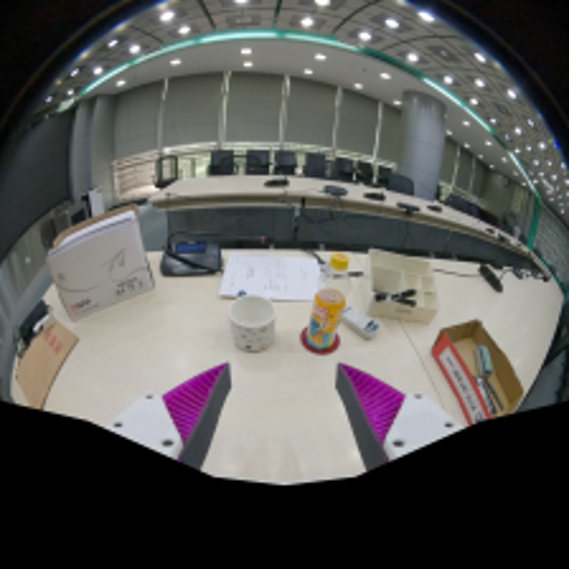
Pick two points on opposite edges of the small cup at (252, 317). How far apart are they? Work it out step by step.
True size: about 12.0 cm
Opposite edges: (252, 295), (252, 351)
Size in the image = 351 - 295 = 56 px
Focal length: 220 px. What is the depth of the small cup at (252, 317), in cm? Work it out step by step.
Depth = focal length * true size / size in the image = 220 * 12.0 / 56 = 47.1 cm
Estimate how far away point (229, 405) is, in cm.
34.5
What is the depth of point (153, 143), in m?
3.50
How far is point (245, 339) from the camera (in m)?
0.42
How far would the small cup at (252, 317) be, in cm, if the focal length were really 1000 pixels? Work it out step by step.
Depth = focal length * true size / size in the image = 1000 * 12.0 / 56 = 214.3 cm
